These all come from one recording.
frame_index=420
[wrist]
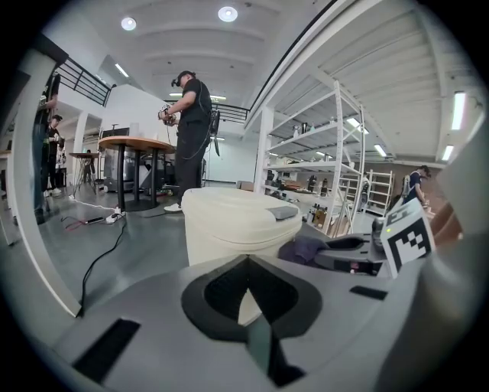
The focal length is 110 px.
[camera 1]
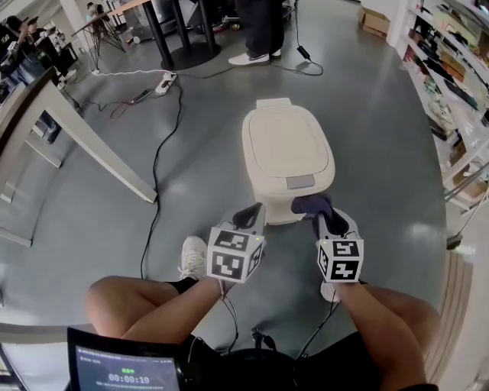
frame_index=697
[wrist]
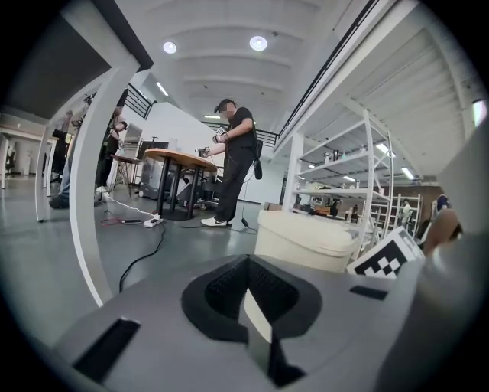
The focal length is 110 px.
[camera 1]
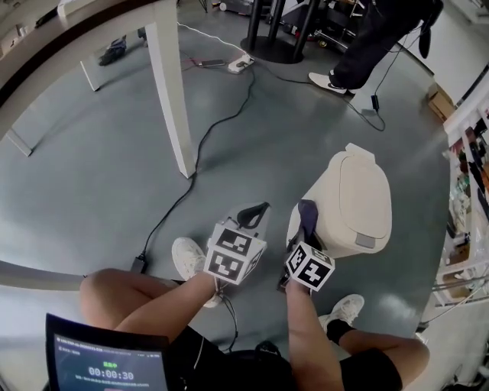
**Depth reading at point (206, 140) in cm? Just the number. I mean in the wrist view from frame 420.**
111.8

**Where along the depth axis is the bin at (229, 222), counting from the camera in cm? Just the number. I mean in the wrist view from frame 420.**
13.6

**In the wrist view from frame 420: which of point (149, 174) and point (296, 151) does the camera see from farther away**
point (296, 151)

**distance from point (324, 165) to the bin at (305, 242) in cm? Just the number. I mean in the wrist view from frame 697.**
192.1

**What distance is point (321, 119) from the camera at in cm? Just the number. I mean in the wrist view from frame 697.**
219.5

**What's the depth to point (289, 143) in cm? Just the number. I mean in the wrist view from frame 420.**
181.3

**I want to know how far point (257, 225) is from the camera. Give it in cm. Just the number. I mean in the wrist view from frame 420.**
13.8

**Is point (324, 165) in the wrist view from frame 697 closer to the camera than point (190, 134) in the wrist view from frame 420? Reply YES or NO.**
NO.

